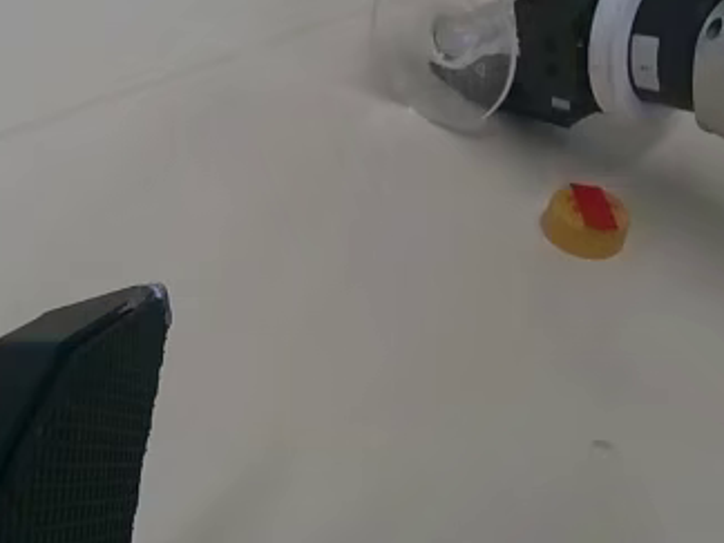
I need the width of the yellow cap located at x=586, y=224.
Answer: 3.1 cm.
